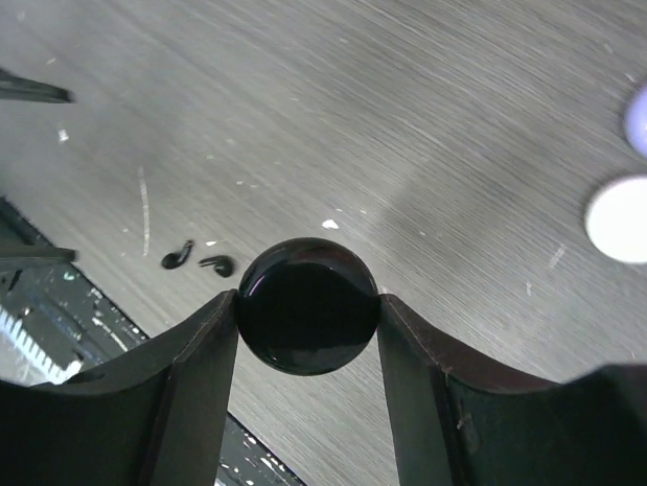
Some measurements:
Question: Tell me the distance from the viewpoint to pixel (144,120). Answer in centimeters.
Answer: around 35.3 cm

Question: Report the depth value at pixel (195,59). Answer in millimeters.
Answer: around 331 mm

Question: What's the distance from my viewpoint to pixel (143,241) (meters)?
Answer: around 0.367 m

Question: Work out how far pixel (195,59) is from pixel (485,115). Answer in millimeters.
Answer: around 227 mm

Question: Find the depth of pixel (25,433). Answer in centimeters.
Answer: around 4.4 cm

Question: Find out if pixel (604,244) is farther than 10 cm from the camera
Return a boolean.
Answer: true

